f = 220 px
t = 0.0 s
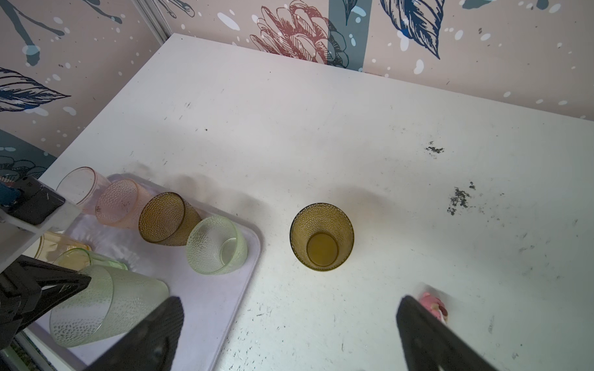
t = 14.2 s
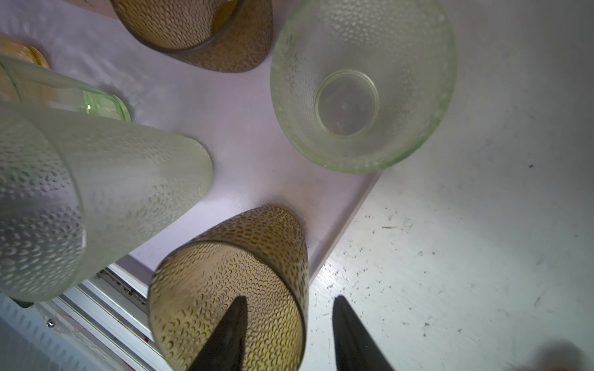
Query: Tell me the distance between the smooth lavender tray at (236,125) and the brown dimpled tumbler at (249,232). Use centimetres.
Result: Roughly 10.3 centimetres in a straight line.
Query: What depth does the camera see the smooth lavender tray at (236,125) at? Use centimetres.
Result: 18.0 centimetres, roughly.
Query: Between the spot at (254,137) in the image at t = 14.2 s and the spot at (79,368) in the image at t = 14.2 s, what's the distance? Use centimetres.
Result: About 34.4 centimetres apart.
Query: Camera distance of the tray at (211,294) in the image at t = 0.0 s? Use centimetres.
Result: 34.4 centimetres.
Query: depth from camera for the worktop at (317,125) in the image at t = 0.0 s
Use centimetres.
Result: Maybe 45.1 centimetres.
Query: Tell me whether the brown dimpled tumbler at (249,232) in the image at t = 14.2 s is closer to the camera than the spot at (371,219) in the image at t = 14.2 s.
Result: yes
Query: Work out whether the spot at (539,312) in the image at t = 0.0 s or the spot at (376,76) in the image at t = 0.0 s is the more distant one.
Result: I think the spot at (376,76) in the image at t = 0.0 s.
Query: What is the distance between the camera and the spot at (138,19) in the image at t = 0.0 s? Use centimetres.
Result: About 62.2 centimetres from the camera.
